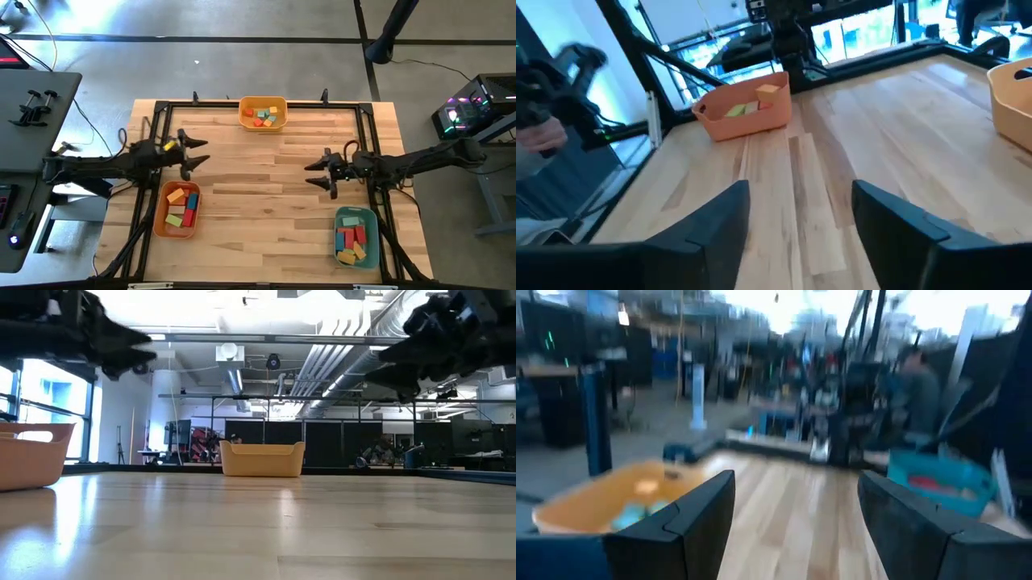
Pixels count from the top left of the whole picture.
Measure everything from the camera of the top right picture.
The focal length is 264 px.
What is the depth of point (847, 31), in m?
3.099
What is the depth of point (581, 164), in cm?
212.0
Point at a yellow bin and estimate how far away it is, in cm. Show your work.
Position in the image: (1012, 96)
Edge pixels: (1009, 63), (1009, 140)
Apparent size = 140 − 63 = 77 px
Physical size ≈ 10.0 cm
Depth = focal length × physical size ÷ apparent size = 264 × 10.0 ÷ 77 = 34.3 cm
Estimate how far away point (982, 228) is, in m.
0.248
